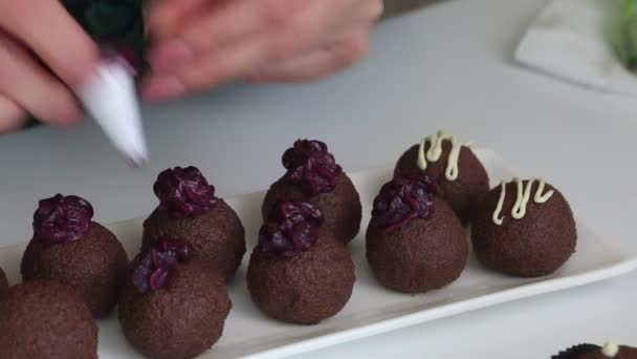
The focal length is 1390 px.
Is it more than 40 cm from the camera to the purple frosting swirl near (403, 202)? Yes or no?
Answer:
Yes
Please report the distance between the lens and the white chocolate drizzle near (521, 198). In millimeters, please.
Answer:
About 562 mm
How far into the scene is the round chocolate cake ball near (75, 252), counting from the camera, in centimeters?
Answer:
About 53.5 cm
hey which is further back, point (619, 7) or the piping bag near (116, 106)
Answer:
Point (619, 7)
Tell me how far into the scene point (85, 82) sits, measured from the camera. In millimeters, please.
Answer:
About 496 mm
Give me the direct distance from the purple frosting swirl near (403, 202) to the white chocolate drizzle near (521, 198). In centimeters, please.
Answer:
About 4.9 cm
